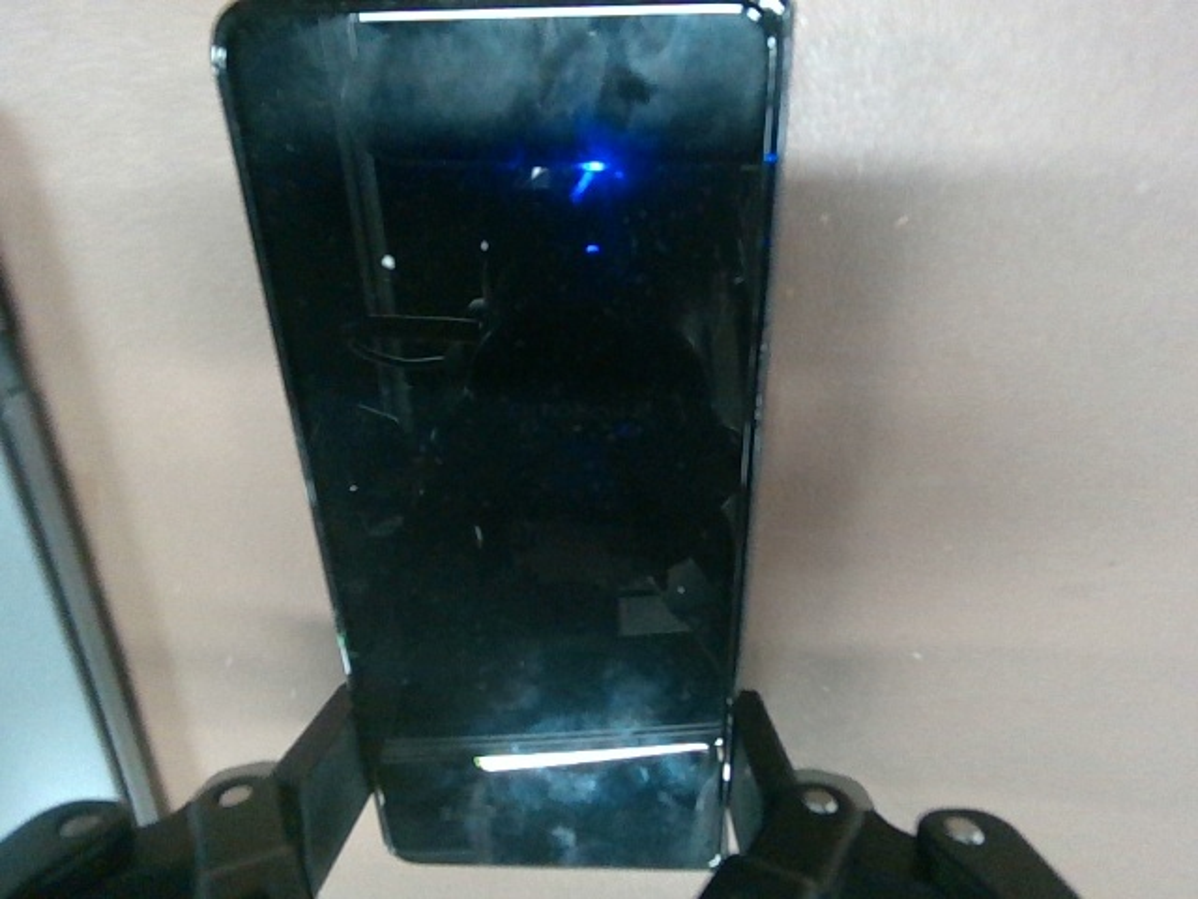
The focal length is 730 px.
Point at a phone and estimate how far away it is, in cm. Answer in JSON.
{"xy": [510, 205], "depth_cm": 8.9}
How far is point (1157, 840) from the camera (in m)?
0.155
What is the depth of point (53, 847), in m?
0.097
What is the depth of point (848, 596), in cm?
14.3
